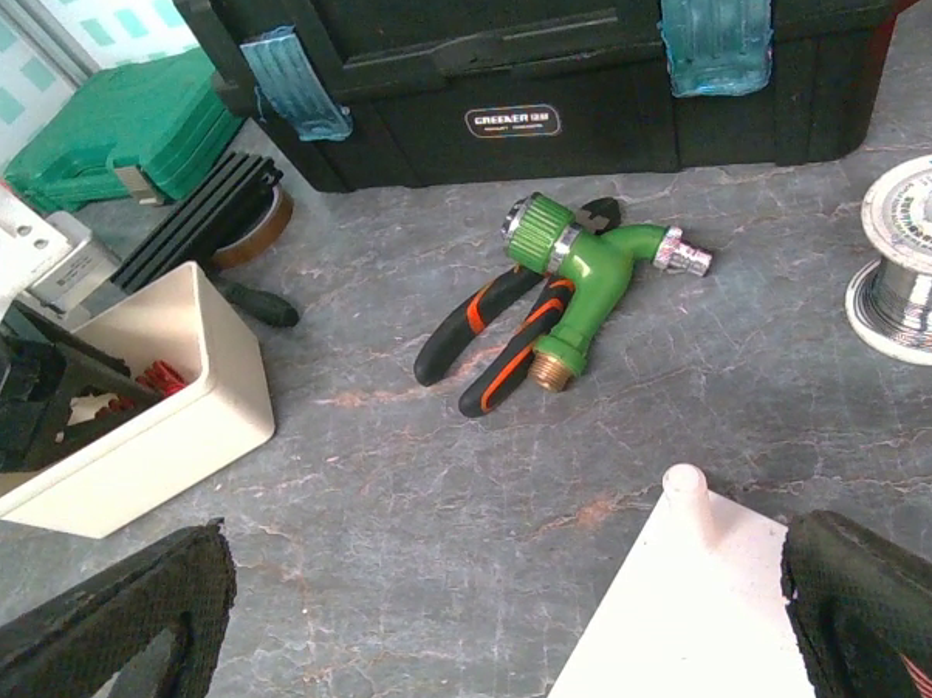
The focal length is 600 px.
By how much should the gripper move forward to bring its tips level with the solder spool seen at <917, 299> in centimetres?

15.8 cm

left or right of the gripper, the solder spool seen at <917, 299>?

right

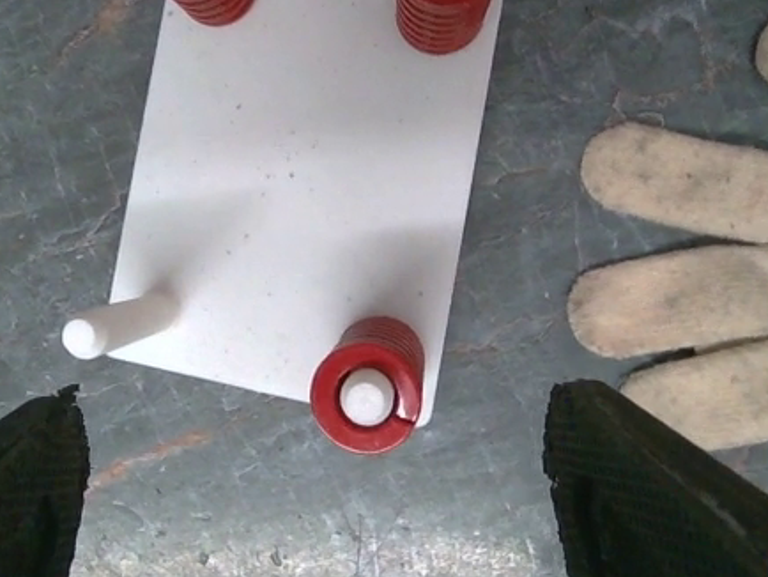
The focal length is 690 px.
By how much should the gripper move forward to bring its tips level with the white base plate seen at <298, 207> in centimetres?

14.4 cm

